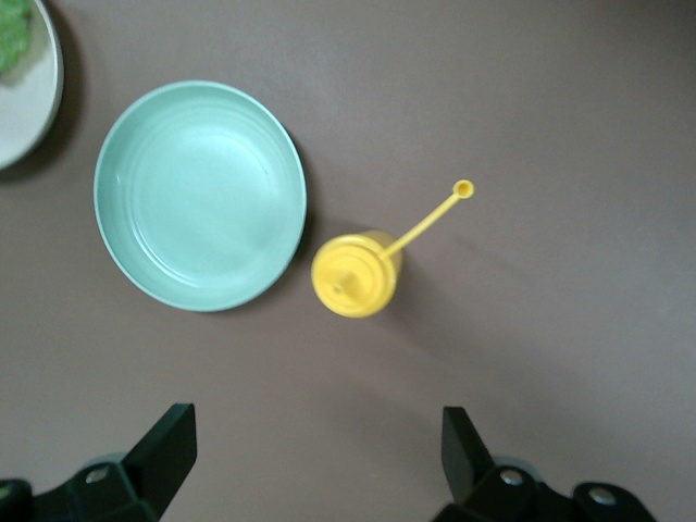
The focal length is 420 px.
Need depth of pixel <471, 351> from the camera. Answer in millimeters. Approximately 371 mm.
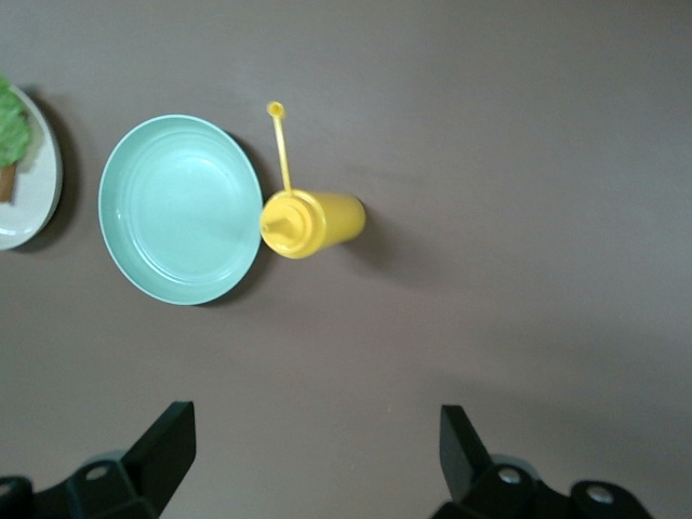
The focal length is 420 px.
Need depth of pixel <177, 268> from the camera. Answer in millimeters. Approximately 467 mm.
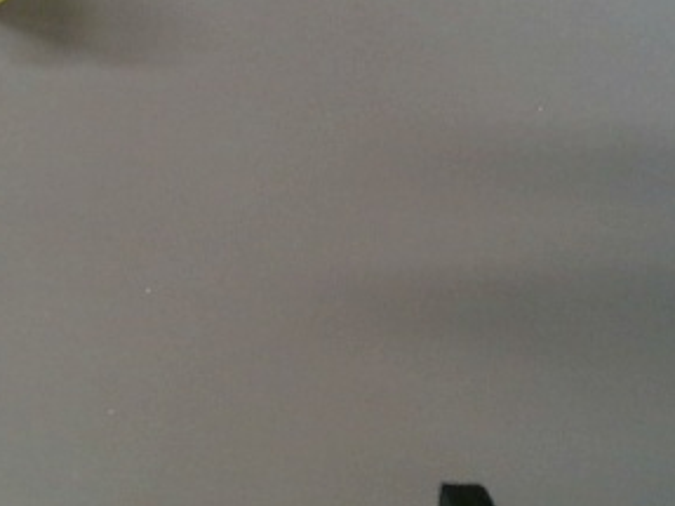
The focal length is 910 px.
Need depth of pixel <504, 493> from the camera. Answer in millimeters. Approximately 589 mm.
